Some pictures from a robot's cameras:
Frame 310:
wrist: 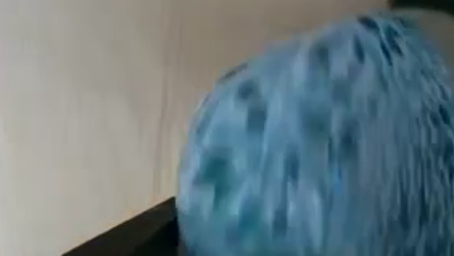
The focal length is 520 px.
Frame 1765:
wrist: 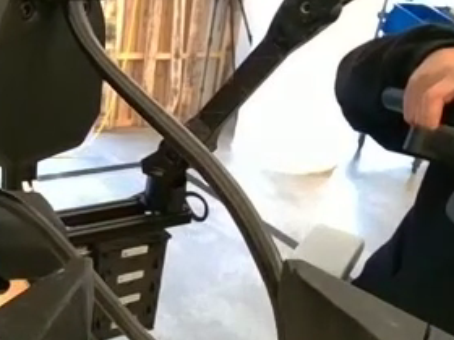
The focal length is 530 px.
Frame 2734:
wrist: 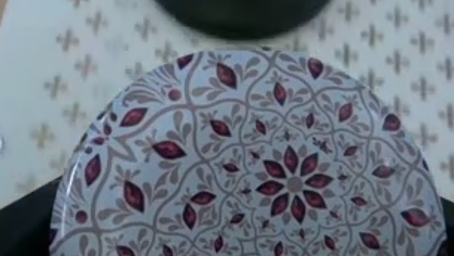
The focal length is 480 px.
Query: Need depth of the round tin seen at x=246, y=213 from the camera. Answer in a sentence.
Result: The round tin seen at x=246, y=213 appears at a camera distance of 2.9 inches.
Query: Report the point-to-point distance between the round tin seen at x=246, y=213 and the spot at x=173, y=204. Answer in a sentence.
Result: distance from the round tin seen at x=246, y=213 to the spot at x=173, y=204 is roughly 0.4 inches
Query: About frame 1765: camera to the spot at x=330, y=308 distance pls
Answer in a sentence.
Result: From the look of it, the spot at x=330, y=308 is 3.4 inches from the camera.
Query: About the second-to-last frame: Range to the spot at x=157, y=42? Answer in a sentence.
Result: From the look of it, the spot at x=157, y=42 is 141.2 inches from the camera.
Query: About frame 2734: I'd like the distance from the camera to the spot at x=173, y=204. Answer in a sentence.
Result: The z-distance from the camera to the spot at x=173, y=204 is 2.8 inches.
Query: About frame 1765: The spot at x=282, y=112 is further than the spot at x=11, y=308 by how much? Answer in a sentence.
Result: Behind the spot at x=11, y=308, at a greater camera distance, sits the spot at x=282, y=112, by 133.8 inches.
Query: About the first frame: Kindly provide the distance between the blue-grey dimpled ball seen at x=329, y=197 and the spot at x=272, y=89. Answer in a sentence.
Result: The blue-grey dimpled ball seen at x=329, y=197 and the spot at x=272, y=89 are 0.8 inches apart.
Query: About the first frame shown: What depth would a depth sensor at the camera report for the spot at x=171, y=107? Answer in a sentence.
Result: The distance between the lens and the spot at x=171, y=107 is 5.4 inches.
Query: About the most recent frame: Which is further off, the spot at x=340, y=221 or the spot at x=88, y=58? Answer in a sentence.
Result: Of the spot at x=340, y=221 and the spot at x=88, y=58, the more distant from the viewpoint is the spot at x=88, y=58.
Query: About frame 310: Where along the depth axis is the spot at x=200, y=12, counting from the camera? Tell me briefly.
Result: The spot at x=200, y=12 is at a depth of 4.9 inches.
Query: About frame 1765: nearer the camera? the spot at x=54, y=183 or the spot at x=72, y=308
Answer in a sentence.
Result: Measured from the camera, the closer of the spot at x=54, y=183 and the spot at x=72, y=308 is the spot at x=72, y=308.
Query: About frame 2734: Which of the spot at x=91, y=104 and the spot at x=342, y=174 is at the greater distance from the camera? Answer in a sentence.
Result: Of the spot at x=91, y=104 and the spot at x=342, y=174, the one farther from the camera is the spot at x=91, y=104.
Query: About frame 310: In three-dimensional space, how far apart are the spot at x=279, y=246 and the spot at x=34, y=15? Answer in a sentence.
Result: The distance from the spot at x=279, y=246 to the spot at x=34, y=15 is 3.6 inches.
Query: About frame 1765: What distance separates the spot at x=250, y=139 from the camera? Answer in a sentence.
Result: Seen from the camera, the spot at x=250, y=139 lies at a depth of 143.6 inches.
